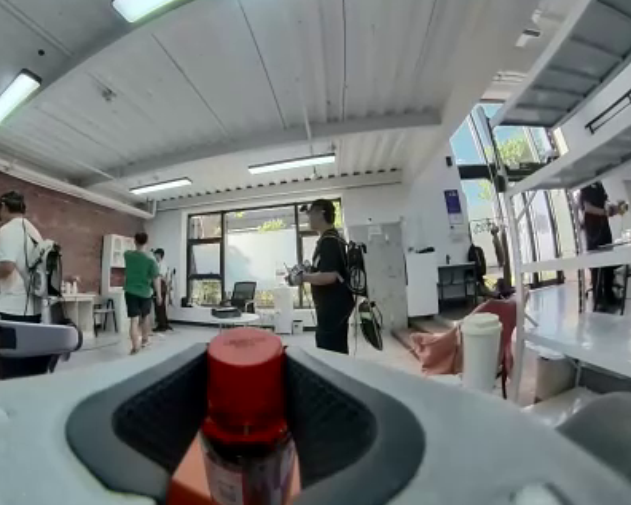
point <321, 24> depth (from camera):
4.6 ft
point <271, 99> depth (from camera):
7.2 ft
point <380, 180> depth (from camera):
14.7 ft
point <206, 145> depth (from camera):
9.1 ft
